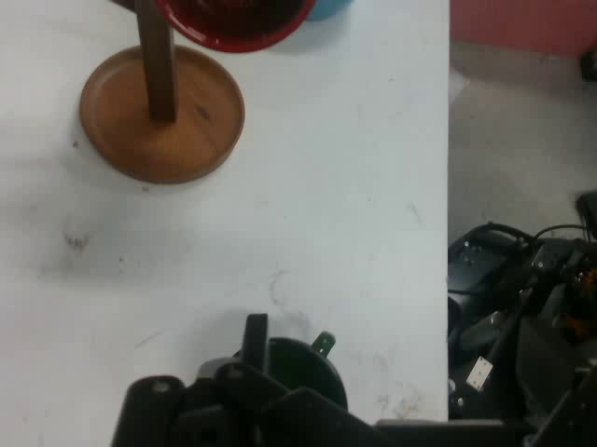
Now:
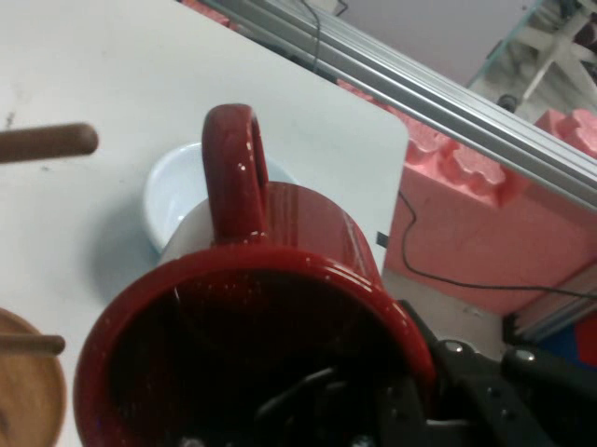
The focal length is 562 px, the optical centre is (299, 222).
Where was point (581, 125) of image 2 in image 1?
out of view
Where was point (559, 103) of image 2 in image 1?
out of view
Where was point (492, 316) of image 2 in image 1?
[568, 58]
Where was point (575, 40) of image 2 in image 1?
out of view
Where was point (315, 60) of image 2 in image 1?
out of view
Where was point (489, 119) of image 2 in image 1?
out of view
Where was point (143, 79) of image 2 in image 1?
out of view
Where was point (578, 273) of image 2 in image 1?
out of view
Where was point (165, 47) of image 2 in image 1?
out of view
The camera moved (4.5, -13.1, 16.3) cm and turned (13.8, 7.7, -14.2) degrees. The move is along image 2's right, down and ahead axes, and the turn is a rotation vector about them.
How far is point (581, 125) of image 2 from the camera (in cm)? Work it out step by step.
Same point in image 1: out of view, so can't triangulate
Depth by eye ≈ 109.6 cm
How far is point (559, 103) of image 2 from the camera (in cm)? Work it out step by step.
Same point in image 1: out of view, so can't triangulate
Depth by eye ≈ 223.8 cm
